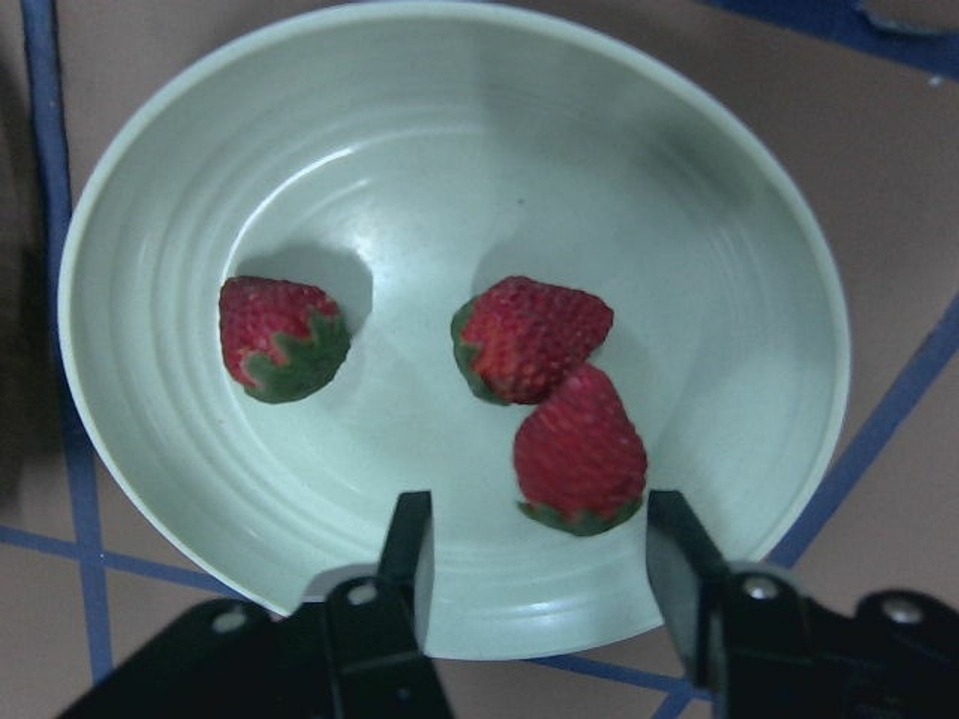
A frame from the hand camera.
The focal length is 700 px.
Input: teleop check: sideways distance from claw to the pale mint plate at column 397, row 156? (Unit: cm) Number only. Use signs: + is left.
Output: +3.3
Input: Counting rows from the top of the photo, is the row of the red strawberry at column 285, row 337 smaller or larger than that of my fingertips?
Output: smaller
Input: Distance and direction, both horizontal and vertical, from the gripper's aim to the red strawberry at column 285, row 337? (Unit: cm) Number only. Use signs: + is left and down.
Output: +6.1, -4.1
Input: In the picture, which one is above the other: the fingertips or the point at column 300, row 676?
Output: the fingertips
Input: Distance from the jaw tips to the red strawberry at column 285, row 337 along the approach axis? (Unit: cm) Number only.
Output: 1.4
